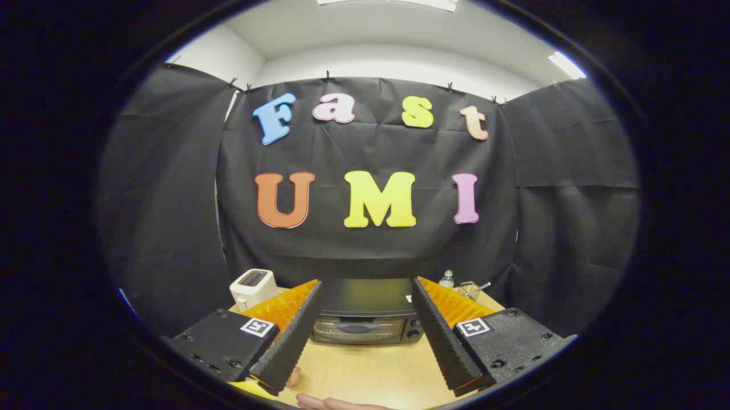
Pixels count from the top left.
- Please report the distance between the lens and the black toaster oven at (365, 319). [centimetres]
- 37.0 cm.
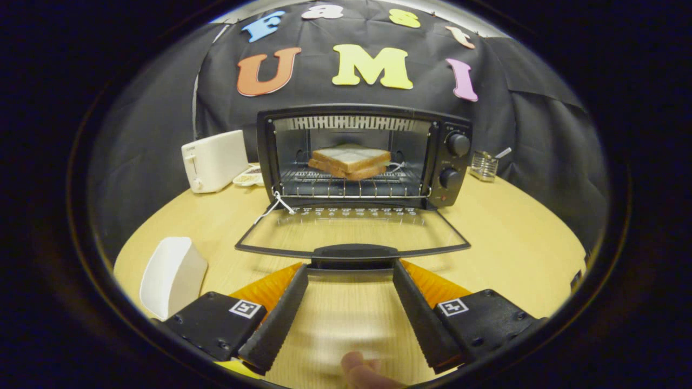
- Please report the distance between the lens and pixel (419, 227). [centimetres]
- 25.4 cm.
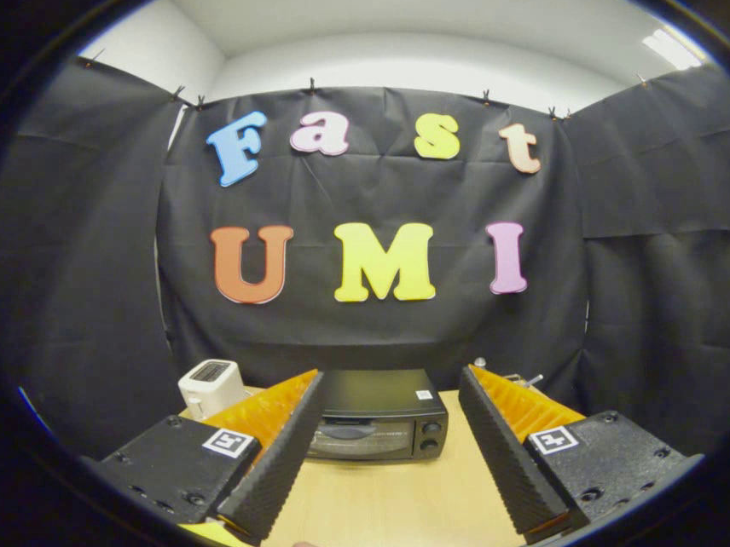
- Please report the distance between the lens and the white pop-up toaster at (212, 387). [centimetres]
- 56.4 cm.
